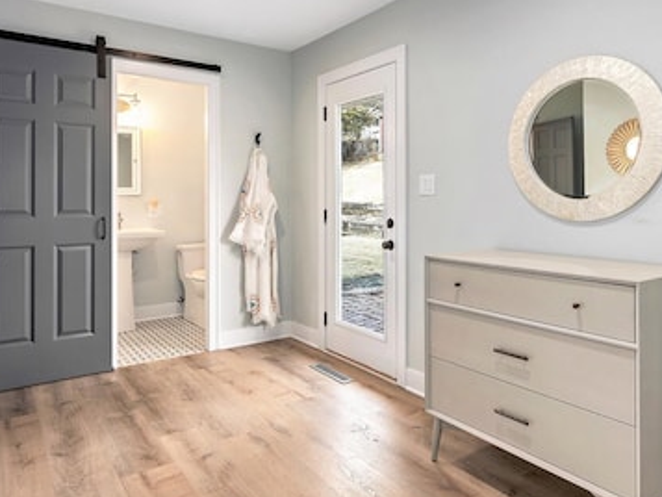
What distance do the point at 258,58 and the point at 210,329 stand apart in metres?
2.16

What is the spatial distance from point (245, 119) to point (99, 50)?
3.60ft

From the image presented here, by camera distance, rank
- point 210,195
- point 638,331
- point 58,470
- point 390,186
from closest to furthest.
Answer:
point 638,331 → point 58,470 → point 390,186 → point 210,195

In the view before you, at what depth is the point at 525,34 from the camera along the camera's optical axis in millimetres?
2286

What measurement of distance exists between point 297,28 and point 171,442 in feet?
9.05

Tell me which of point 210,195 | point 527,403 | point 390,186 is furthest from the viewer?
point 210,195

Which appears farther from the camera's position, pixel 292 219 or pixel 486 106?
pixel 292 219

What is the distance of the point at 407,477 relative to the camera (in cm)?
223

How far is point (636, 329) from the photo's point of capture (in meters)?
1.54

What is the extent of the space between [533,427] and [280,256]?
2.73m

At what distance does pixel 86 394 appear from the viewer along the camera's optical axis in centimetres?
331

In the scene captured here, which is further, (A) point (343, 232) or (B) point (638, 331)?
(A) point (343, 232)

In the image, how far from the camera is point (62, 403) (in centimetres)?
318

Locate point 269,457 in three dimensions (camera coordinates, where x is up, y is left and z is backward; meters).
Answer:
(-0.93, 0.26, -2.44)

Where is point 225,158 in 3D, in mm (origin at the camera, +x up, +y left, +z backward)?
(708, 796, -4017)

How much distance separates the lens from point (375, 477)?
2239 millimetres

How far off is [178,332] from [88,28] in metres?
2.54

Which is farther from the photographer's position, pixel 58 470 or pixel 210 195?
pixel 210 195

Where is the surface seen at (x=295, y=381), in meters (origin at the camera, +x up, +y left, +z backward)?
(-0.83, 0.20, -3.38)

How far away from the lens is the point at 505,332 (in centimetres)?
199

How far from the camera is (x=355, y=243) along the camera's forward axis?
3.61 m

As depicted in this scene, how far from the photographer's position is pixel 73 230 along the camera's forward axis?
3496 mm

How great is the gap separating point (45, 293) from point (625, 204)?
3.34 metres
